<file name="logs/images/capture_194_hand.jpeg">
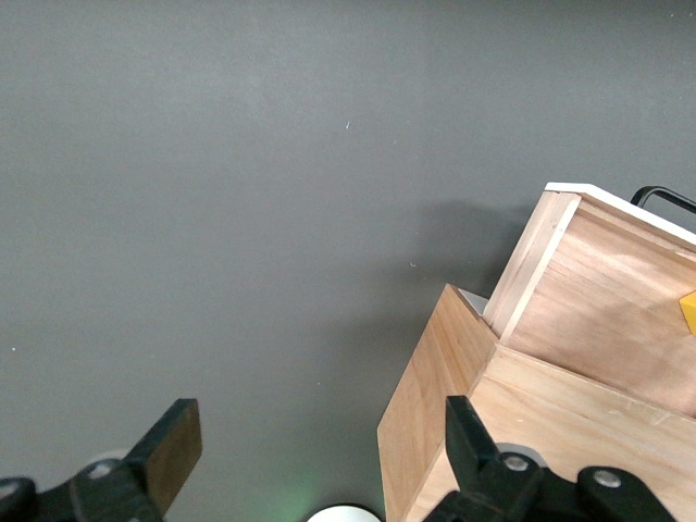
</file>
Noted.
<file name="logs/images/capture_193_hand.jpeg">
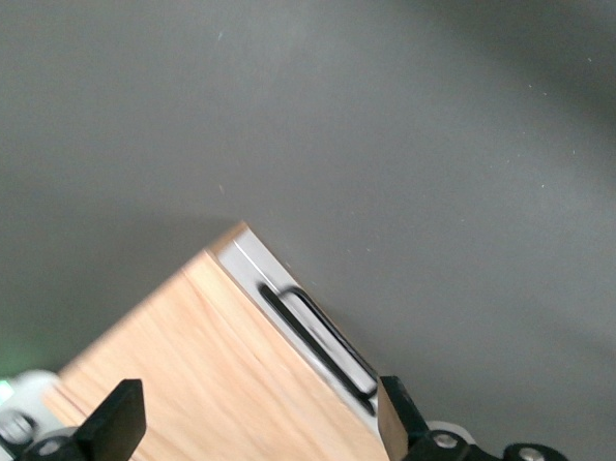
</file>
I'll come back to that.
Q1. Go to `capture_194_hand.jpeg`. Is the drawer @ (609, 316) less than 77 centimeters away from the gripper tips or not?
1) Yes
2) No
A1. 1

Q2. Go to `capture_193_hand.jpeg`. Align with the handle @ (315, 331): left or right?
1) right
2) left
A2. 1

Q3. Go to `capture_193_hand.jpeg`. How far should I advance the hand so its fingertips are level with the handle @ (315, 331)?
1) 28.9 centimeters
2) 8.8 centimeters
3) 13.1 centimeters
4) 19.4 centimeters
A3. 1

